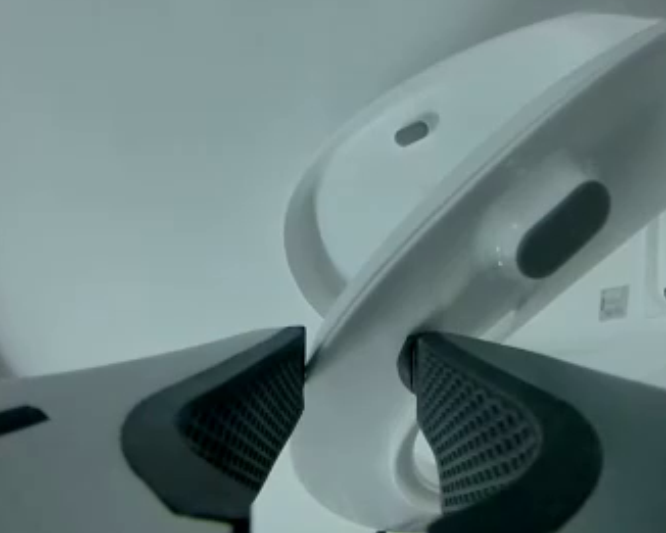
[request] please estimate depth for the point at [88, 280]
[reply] 61.5 centimeters
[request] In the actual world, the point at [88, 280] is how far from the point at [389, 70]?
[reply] 73.7 centimeters
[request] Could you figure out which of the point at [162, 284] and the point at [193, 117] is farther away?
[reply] The point at [162, 284]
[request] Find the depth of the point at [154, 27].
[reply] 34.0 centimeters
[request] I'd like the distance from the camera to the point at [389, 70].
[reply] 32.4 centimeters
